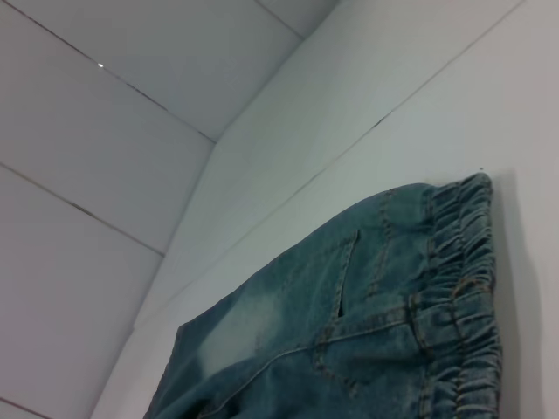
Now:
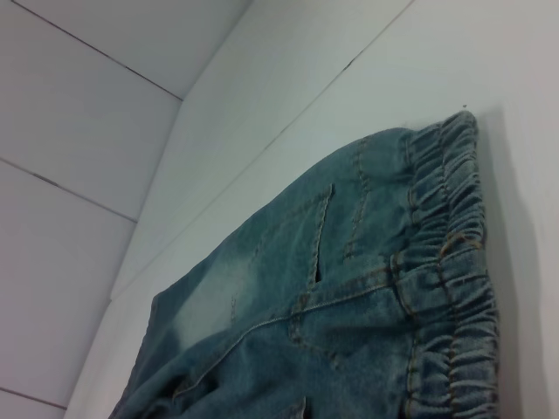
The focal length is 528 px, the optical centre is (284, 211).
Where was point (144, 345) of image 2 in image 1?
[167, 372]
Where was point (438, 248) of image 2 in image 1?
[452, 290]
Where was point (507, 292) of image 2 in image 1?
[511, 334]
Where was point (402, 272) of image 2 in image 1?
[418, 310]
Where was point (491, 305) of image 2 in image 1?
[495, 341]
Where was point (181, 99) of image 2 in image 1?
[214, 142]
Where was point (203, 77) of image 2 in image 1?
[238, 123]
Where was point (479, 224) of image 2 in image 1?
[488, 272]
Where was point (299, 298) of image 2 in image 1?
[323, 330]
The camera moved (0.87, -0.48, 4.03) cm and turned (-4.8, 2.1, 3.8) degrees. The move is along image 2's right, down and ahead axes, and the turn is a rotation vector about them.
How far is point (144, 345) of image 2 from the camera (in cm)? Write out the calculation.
Same point in image 1: (167, 372)
Lens distortion: small
With the camera's turn undone = (167, 372) rotated by (4.8, -2.1, -3.8) degrees = (159, 334)
Shift in x = 159 - 144 = 15 px
Pixels from centre = 159 - 284 = -125 px
Depth = (focal length × move right - pixels from centre × move ahead) / shift = (528 × 0.87 - (-125) × 4.03) / 15 = (459.36 - (-503.75)) / 15 = 963.11 / 15 = 64.2 cm
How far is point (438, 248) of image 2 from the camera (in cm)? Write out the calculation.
Same point in image 1: (452, 290)
Lens distortion: small
With the camera's turn undone = (452, 290) rotated by (4.8, -2.1, -3.8) degrees = (433, 234)
Shift in y = 234 - 248 = -14 px
Pixels from centre = 234 - 211 = 23 px
Depth = (focal length × move down - pixels from centre × move ahead) / shift = (528 × (-0.48) - 23 × 4.03) / (-14) = (-253.44 - 92.69) / (-14) = -346.13 / (-14) = 24.7 cm
